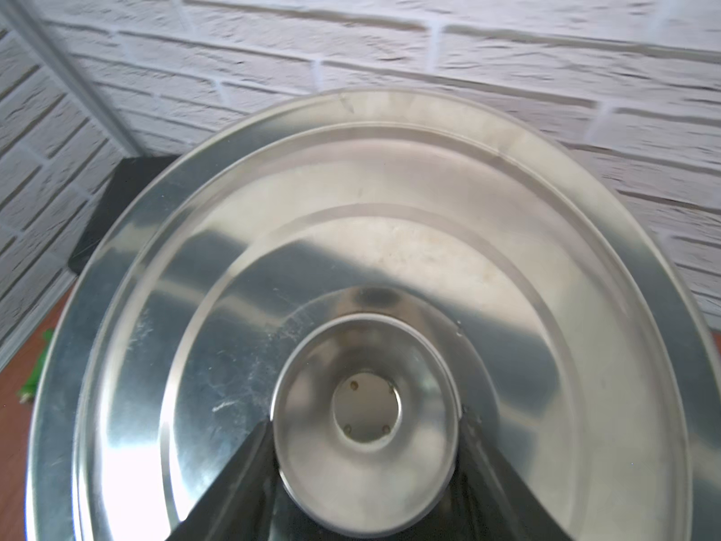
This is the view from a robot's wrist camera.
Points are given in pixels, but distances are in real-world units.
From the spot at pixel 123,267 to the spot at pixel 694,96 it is 0.462 m.
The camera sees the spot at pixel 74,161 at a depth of 0.577 m.
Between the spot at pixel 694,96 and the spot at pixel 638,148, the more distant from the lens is the spot at pixel 638,148.
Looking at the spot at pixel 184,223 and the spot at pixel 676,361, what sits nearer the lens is the spot at pixel 676,361.
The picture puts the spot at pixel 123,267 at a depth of 0.139 m.
